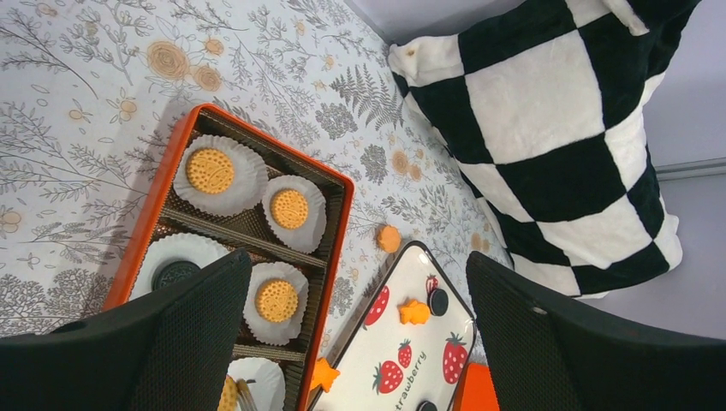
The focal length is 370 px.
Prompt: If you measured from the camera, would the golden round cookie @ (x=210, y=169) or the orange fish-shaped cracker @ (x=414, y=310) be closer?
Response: The golden round cookie

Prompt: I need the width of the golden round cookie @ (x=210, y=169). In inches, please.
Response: 1.9 inches

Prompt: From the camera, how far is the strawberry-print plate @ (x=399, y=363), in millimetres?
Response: 563 millimetres

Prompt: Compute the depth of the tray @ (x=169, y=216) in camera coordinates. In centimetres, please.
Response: 32.0 centimetres

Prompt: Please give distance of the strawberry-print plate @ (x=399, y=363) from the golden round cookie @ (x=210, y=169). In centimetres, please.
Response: 39.6 centimetres

